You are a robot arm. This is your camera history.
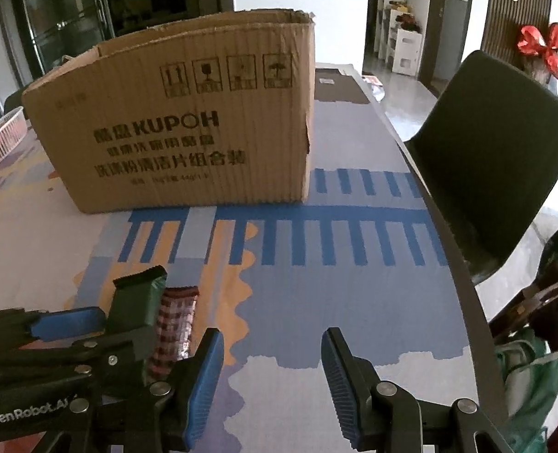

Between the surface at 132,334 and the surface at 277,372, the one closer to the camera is the surface at 132,334.
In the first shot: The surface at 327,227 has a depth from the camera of 9.0 in.
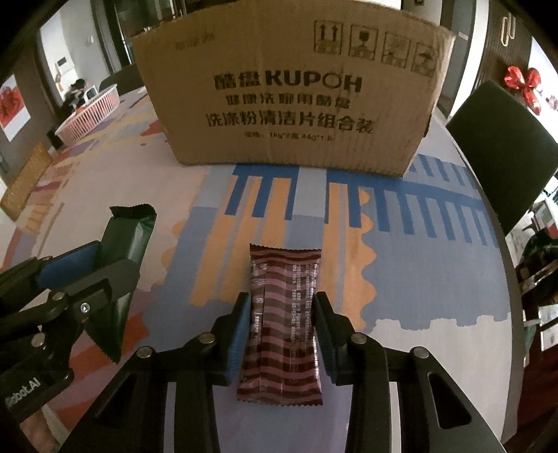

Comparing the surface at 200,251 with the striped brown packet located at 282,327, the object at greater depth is the surface at 200,251.
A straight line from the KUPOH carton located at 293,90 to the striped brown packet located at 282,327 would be 5.9 in long.
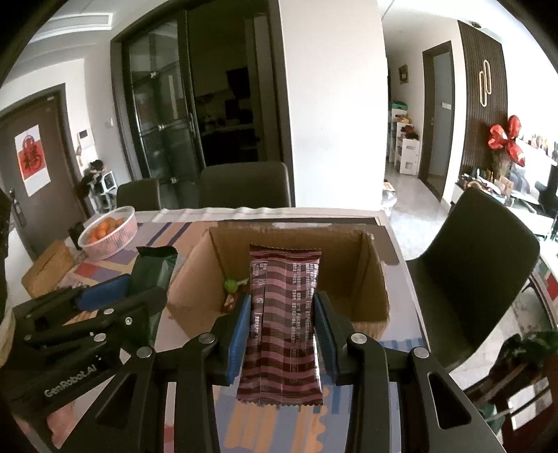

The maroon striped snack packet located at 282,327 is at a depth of 4.1 in.
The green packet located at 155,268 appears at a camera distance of 5.4 in.
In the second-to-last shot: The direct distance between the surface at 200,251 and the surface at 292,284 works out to 3.0 in.
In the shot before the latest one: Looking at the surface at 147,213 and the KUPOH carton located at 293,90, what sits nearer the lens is the surface at 147,213.
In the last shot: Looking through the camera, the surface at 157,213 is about 29.9 in away.
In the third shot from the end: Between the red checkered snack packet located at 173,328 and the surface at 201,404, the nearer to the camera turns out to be the surface at 201,404.
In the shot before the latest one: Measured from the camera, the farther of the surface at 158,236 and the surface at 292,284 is the surface at 158,236.
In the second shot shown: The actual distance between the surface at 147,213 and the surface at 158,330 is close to 3.3 in.
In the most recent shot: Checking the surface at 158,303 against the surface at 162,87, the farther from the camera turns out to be the surface at 162,87.
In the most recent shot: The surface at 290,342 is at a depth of 4.0 in.
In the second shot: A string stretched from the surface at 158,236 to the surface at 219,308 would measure 3.4 in.
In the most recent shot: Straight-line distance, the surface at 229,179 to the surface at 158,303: 28.7 in.
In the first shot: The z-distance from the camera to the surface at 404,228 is 8.9 in.
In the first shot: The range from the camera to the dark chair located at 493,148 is 18.1 in.
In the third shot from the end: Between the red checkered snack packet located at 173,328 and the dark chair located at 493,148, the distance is 25.4 in.
